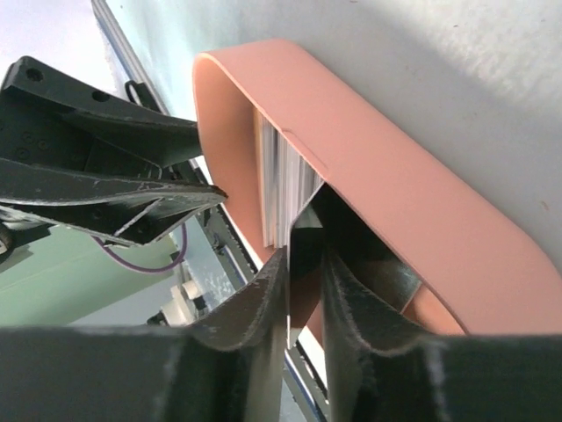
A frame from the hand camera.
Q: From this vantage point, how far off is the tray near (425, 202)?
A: 11 cm.
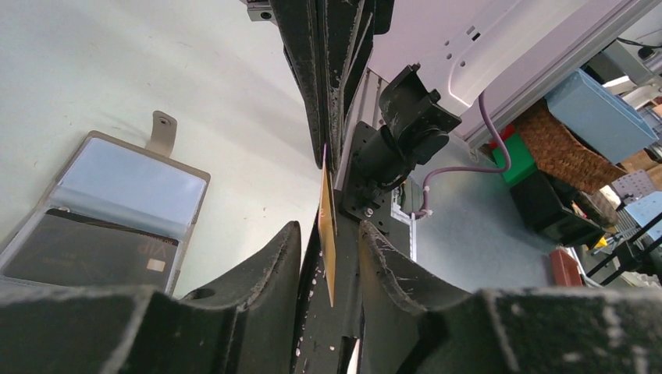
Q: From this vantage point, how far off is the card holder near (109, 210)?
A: 25 cm.
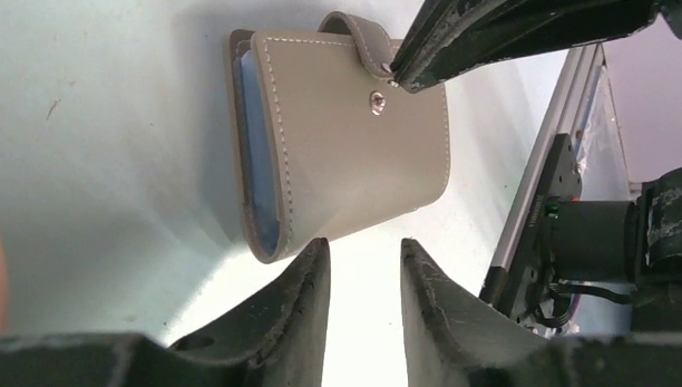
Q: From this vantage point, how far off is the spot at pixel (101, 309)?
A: 13 cm.
